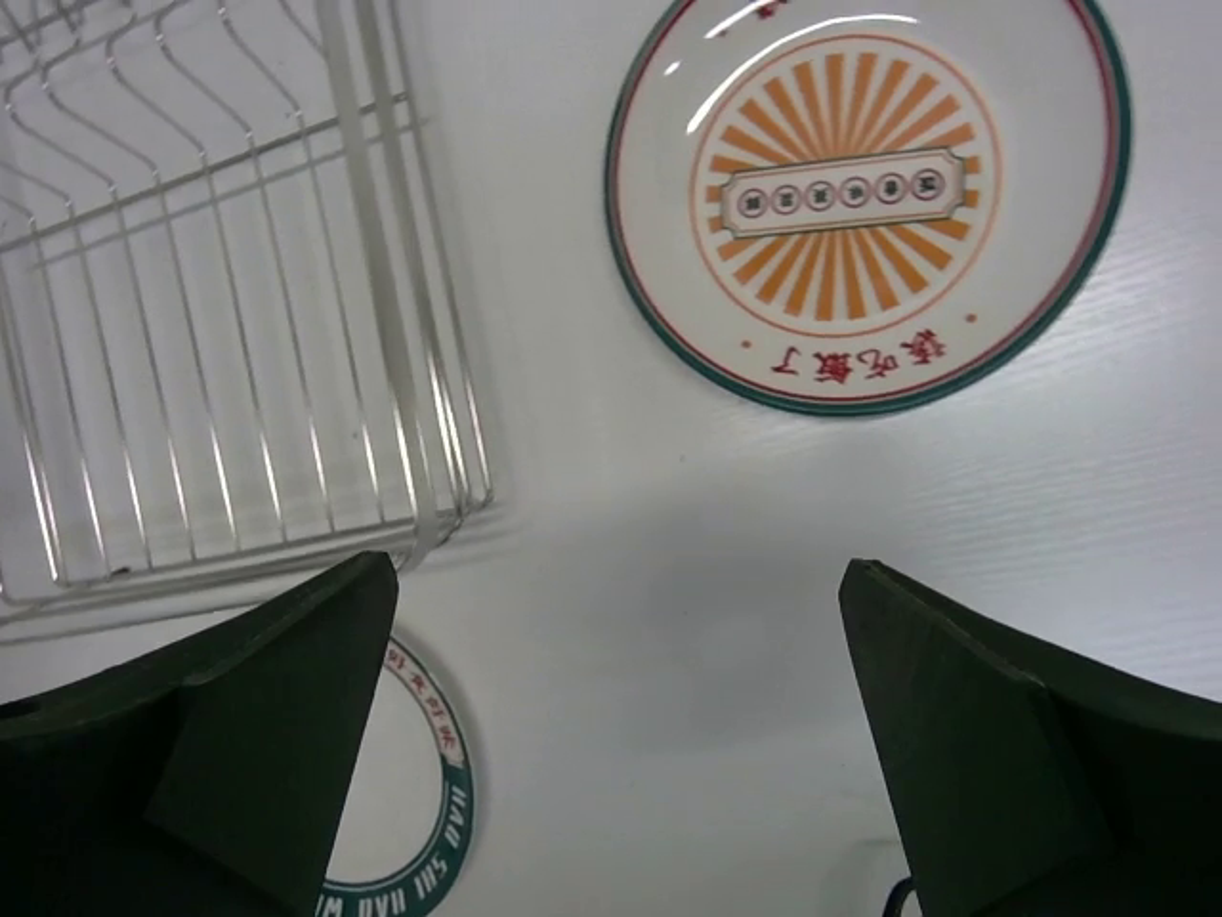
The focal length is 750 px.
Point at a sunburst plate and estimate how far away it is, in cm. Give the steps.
Pixel: (869, 193)
Endpoints: (608, 206), (1116, 206)
Apparent span = 1116 − 608 = 508 px
Physical span ≈ 20.6 cm
Depth = focal length × physical span / apparent span = 750 × 20.6 / 508 = 30.4 cm
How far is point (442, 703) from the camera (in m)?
0.376
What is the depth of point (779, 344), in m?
0.325
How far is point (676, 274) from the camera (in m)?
0.336
